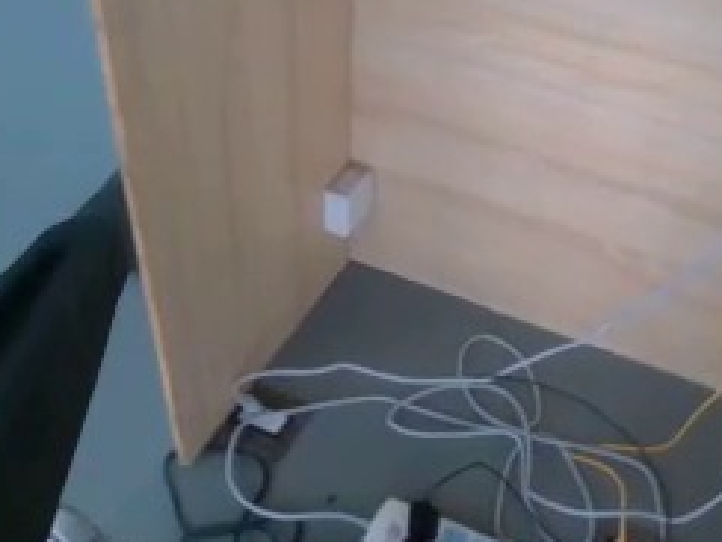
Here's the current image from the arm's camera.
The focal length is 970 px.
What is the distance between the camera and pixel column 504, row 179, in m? The depth is 1.280 m.
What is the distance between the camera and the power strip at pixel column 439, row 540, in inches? It's about 45.6 in away.
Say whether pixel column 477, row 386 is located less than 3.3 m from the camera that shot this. Yes
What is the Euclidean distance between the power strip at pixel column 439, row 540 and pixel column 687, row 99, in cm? Around 59.3 cm.
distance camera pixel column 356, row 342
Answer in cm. That's 138.9 cm.
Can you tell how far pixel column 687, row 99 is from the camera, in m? It's about 1.094 m away.
